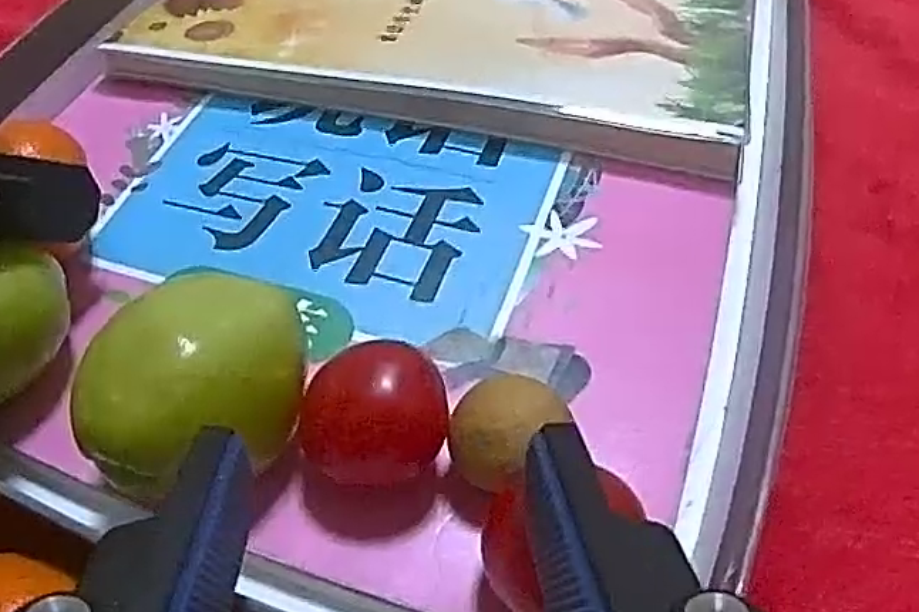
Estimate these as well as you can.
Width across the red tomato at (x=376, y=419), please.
2.7 centimetres
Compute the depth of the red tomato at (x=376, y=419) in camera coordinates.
15.4 centimetres
